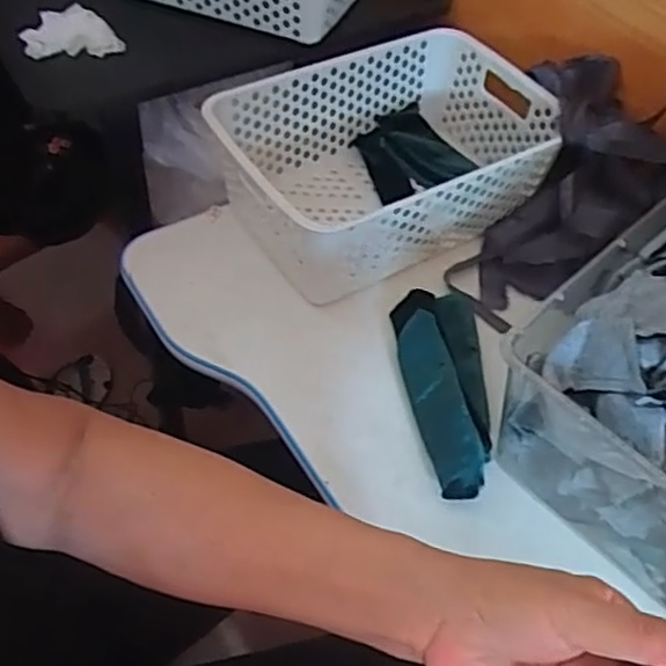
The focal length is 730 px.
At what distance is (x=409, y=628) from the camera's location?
13.61 inches

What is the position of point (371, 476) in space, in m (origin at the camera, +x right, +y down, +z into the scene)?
(0.030, 0.112, 0.567)

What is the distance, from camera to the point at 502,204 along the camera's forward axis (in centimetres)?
72.0

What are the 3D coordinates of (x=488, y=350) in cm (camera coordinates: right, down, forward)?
(14.4, 1.6, 67.9)

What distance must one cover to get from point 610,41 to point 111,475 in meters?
0.643

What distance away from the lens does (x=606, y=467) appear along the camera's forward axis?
46.8cm

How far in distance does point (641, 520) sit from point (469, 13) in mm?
650

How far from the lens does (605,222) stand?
691mm

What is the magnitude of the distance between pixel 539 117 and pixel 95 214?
2.155ft

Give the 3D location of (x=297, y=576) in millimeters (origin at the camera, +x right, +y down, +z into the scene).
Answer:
(-18, 123, 368)

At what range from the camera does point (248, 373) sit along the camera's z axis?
0.630m

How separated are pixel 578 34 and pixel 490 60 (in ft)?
0.323

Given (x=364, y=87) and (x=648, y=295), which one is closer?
(x=648, y=295)

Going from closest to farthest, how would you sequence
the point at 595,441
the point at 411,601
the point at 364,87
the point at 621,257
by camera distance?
1. the point at 411,601
2. the point at 595,441
3. the point at 621,257
4. the point at 364,87

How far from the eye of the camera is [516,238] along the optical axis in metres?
0.727

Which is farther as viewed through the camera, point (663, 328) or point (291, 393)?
point (291, 393)

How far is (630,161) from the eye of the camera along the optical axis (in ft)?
2.227

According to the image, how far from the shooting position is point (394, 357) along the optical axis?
2.096 ft

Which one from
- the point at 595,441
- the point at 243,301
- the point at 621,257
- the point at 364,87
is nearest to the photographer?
the point at 595,441

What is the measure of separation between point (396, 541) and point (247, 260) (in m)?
0.414

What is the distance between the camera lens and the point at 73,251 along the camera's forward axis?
1417 mm

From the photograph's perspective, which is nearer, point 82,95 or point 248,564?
point 248,564

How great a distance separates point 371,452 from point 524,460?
0.389ft
